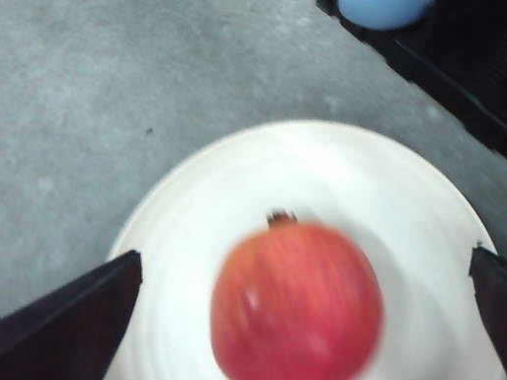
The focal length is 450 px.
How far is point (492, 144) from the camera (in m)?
0.27
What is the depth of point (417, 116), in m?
0.28
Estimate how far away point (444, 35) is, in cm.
28.5
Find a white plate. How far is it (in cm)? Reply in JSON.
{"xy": [343, 177], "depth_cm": 26.4}
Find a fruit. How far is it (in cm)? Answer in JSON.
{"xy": [296, 303], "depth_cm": 17.2}
